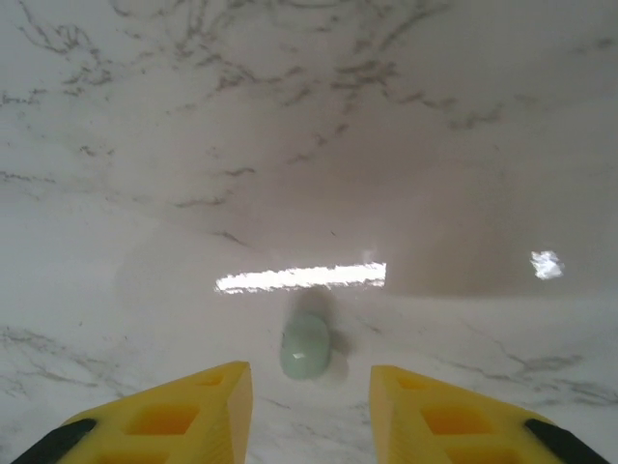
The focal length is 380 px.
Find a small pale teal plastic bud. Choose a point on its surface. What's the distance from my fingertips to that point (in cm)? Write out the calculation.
Where the fingertips would meet: pixel (310, 379), depth ≈ 9.3 cm
Small pale teal plastic bud: pixel (305, 345), depth ≈ 11.3 cm
Forward = object depth - fingertip depth = 11.3 - 9.3 = 2.0 cm
Right of the fingertips ≈ -0.1 cm
Down from the fingertips ≈ -0.3 cm
Distance = sqrt(forward^2 + right^2 + down^2) = sqrt(2.0^2 + (-0.1)^2 + (-0.3)^2) = 2.0 cm
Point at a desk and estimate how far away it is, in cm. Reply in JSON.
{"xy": [435, 144], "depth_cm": 8.8}
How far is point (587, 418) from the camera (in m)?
0.111
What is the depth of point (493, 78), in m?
0.080
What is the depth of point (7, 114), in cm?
11.6
